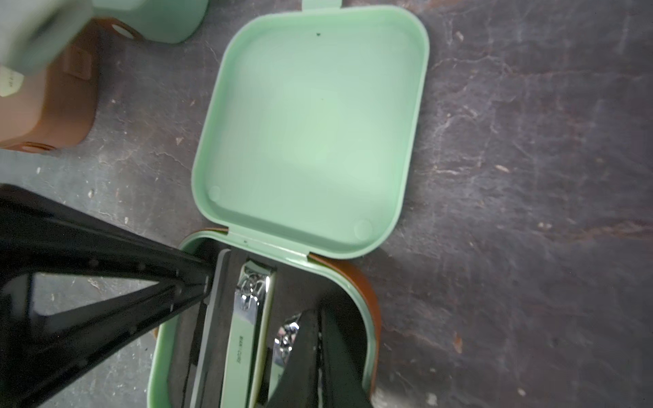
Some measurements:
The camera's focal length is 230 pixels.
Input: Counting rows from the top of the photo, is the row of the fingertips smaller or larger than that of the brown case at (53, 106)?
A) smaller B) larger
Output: B)
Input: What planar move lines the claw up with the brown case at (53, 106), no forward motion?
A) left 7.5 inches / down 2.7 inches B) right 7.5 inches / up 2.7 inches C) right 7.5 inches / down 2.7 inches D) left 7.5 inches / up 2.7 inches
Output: D)
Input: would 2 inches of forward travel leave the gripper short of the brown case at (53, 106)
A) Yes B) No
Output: A)
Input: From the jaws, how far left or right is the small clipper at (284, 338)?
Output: left 0.5 inches
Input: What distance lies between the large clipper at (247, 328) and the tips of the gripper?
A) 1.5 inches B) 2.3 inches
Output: A)
